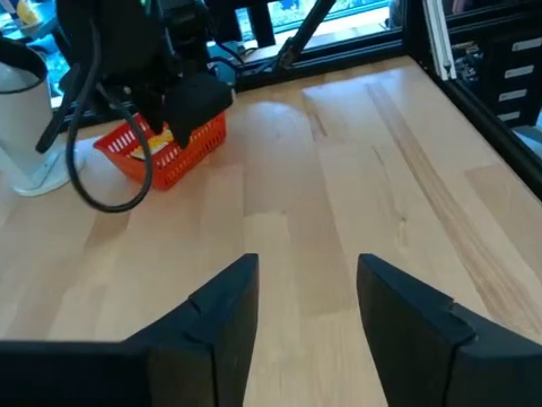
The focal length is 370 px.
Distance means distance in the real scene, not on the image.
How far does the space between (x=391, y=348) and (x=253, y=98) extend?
0.569m

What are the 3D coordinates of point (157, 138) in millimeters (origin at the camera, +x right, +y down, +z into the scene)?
(-162, -92, 522)

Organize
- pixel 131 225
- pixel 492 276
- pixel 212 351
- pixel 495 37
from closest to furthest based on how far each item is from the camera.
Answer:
pixel 212 351 < pixel 492 276 < pixel 131 225 < pixel 495 37

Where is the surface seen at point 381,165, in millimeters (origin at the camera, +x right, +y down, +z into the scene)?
(127, -44, 421)

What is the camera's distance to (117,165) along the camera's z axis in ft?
1.612

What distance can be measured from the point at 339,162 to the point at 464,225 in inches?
6.28

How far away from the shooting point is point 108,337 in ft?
1.073

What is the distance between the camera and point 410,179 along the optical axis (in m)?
0.396

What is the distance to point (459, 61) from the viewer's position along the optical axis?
0.623 metres

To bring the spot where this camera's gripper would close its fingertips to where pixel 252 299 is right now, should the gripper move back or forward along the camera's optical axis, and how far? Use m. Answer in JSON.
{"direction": "back", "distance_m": 0.021}

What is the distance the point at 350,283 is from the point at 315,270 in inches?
1.33

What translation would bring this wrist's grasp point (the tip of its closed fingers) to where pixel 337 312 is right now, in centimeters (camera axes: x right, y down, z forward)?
(4.4, 7.0, 19.0)

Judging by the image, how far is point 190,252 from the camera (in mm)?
383

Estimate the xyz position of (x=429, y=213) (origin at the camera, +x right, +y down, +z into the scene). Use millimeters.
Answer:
(155, 9, 356)

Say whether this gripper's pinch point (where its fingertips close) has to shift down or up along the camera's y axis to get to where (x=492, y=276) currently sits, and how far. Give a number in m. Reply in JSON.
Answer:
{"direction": "down", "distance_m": 0.039}

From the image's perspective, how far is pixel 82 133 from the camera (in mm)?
641

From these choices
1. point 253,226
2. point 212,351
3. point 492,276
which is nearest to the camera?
point 212,351

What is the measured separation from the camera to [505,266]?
0.979ft

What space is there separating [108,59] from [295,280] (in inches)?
9.42

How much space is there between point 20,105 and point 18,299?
0.750ft

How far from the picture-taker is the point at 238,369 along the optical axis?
7.6 cm

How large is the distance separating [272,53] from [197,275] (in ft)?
1.608

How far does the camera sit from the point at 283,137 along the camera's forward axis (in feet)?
1.657

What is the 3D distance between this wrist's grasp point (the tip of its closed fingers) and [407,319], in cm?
4.0

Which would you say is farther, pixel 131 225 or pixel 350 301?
pixel 131 225

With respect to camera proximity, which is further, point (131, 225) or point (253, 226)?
point (131, 225)

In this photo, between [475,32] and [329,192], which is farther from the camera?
[475,32]
